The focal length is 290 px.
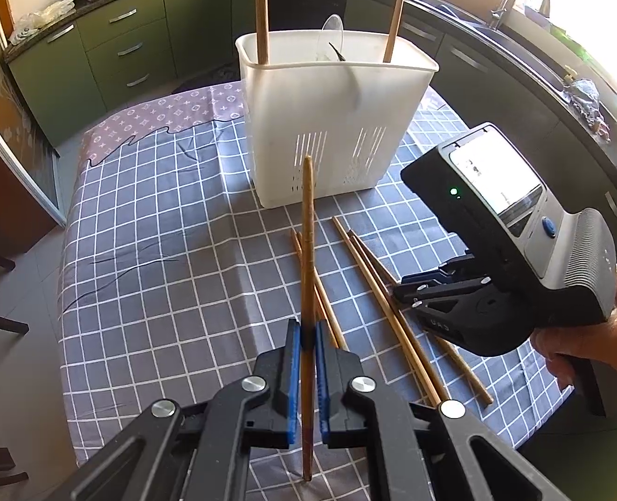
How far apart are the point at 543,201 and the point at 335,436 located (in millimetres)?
158

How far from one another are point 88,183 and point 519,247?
41.9 cm

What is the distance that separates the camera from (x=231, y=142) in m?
0.32

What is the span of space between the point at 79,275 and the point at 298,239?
0.23 m

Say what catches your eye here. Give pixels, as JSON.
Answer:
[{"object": "clear spoon", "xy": [332, 37]}]

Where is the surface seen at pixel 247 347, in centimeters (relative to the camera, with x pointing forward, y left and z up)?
(22.0, 4.9, -7.9)

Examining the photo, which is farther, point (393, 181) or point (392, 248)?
point (393, 181)

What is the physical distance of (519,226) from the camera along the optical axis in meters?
0.11

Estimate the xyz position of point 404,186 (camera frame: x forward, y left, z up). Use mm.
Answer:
(316, -111, 75)

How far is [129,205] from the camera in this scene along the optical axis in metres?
0.27

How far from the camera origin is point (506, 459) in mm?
42

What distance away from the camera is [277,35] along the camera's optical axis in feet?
0.55

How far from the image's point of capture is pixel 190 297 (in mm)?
234

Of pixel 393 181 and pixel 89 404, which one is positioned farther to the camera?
pixel 393 181

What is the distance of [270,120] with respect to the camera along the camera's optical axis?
7.02 inches

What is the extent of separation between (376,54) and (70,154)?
179.9cm

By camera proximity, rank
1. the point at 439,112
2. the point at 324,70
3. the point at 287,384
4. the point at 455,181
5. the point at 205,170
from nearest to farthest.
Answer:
the point at 287,384 < the point at 455,181 < the point at 324,70 < the point at 205,170 < the point at 439,112

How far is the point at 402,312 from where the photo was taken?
0.811 ft
